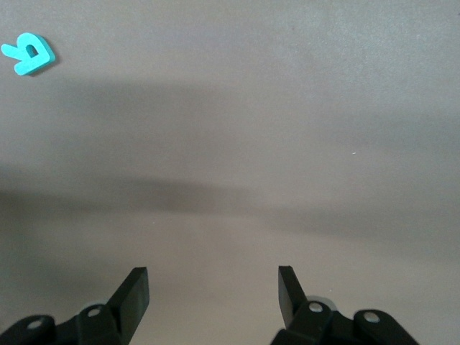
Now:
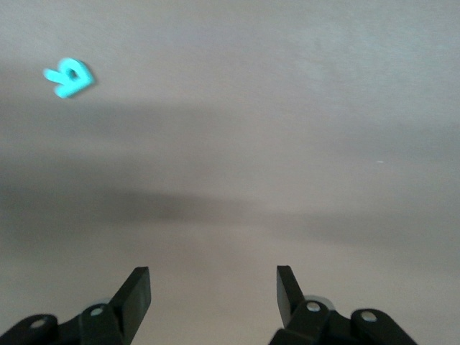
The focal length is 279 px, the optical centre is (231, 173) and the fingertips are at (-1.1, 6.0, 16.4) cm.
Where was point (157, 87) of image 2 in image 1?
[125, 67]
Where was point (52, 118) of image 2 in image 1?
[12, 98]
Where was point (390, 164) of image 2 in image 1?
[365, 155]
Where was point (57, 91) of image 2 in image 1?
[15, 68]
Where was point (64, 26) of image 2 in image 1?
out of view
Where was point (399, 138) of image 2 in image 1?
[374, 129]
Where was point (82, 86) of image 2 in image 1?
[43, 63]
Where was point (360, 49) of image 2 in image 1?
[337, 35]
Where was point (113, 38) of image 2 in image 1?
[75, 12]
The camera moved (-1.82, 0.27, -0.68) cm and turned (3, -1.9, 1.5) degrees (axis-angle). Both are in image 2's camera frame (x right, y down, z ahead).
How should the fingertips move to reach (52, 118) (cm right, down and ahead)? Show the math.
Match in image 1: (12, 98)
Lens distortion: small
With the camera's turn undone = (12, 98) rotated by (-3, 1.9, -1.5) degrees = (27, 121)
Parallax in x = 27 - 52 = -25 px
Pixels from centre = 27 - 231 = -204 px
Depth = (focal length * move right - pixels from centre * move ahead) / parallax = (279 * (-1.82) - (-204) * (-0.68)) / (-25) = (-507.78 - 138.72) / (-25) = -646.5 / (-25) = 25.9 cm
Right of the camera ≈ -16.8 cm
Down from the camera ≈ -5.1 cm
From the fingertips = (right, down, depth) - fingertips = (-16.8, -5.1, 25.9) - (-1.1, 6.0, 16.4) = (-15.7, -11.1, 9.5) cm
Would the fingertips close on that exact spot? no
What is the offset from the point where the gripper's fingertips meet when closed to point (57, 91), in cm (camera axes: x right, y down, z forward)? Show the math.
Match in image 1: (15, 68)
Lens distortion: small
With the camera's turn undone = (15, 68) rotated by (-3, 1.9, -1.5) degrees = (31, 92)
Parallax in x = 31 - 57 = -26 px
Pixels from centre = 31 - 231 = -200 px
Depth = (focal length * move right - pixels from centre * move ahead) / parallax = (279 * (-1.82) - (-200) * (-0.68)) / (-26) = (-507.78 - 136) / (-26) = -643.78 / (-26) = 24.8 cm
Right of the camera ≈ -15.7 cm
Down from the camera ≈ -7.4 cm
From the fingertips = (right, down, depth) - fingertips = (-15.7, -7.4, 24.8) - (-1.1, 6.0, 16.4) = (-14.6, -13.4, 8.4) cm
Would the fingertips close on that exact spot? no
